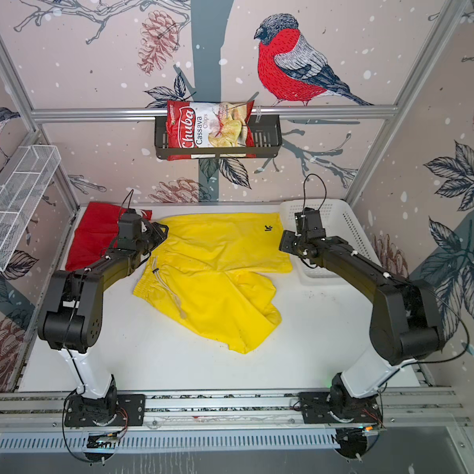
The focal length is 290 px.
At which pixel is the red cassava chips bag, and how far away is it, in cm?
(190, 125), 90.7 cm
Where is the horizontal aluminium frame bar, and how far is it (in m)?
(262, 113), 0.935 m
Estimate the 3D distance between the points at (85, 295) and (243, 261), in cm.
63.9
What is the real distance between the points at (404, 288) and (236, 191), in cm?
82.1
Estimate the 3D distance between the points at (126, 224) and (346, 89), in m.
0.822
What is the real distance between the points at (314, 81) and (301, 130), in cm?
17.3
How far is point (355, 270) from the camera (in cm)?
57.8
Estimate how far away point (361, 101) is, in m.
0.964
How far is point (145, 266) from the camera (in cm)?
103.5
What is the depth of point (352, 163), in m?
1.147
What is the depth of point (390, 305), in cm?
47.4
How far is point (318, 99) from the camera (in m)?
0.969
